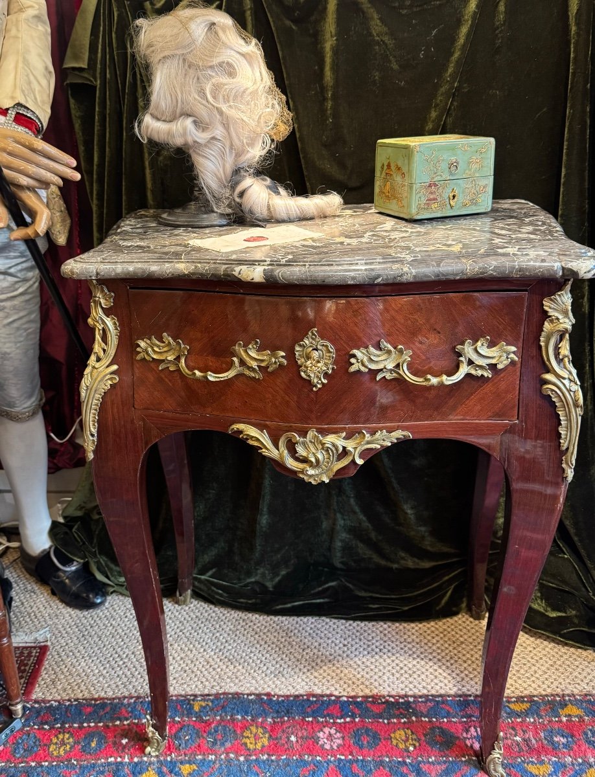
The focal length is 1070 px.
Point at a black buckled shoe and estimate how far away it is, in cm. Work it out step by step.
Position in the image: (65, 578)
Edge pixels: (21, 548), (102, 603)
Size in the image = sqrt((102 - 21)**2 + (603 - 548)**2) = 98 px
Real size ~ 18.6 cm
Depth = focal length * real size / size in the image = 1070 * 18.6 / 98 = 203.1 cm
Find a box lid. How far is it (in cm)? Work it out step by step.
Position in the image: (444, 156)
Edge pixels: (376, 144), (493, 159)
Size in the image = sqrt((493 - 376)**2 + (159 - 144)**2) = 118 px
Real size ~ 17.3 cm
Depth = focal length * real size / size in the image = 1070 * 17.3 / 118 = 156.9 cm
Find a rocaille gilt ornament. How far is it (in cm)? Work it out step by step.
Position in the image: (562, 373)
Edge pixels: (555, 294), (570, 479)
Size in the image = sqrt((570 - 555)**2 + (479 - 294)**2) = 186 px
Real size ~ 24.4 cm
Depth = focal length * real size / size in the image = 1070 * 24.4 / 186 = 140.4 cm
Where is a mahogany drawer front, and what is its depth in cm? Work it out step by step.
Position in the image: (343, 335)
Edge pixels: (135, 353), (518, 357)
Size in the image = sqrt((518 - 135)**2 + (357 - 353)**2) = 383 px
Real size ~ 50.8 cm
Depth = focal length * real size / size in the image = 1070 * 50.8 / 383 = 141.9 cm
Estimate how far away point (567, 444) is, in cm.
142.3
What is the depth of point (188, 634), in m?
1.934
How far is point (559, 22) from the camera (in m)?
1.729
